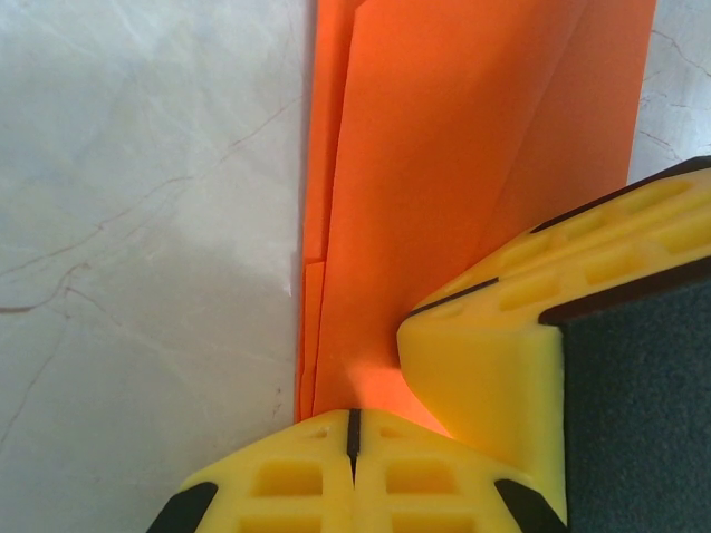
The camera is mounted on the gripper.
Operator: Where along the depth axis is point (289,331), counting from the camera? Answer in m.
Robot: 0.079 meters
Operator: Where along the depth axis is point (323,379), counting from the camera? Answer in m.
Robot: 0.084 meters
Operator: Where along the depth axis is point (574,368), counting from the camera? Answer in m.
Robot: 0.053 meters
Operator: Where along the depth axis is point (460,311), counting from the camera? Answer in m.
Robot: 0.076 meters
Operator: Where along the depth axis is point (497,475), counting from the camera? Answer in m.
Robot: 0.063 meters
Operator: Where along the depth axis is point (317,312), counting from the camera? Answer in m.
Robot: 0.080 meters
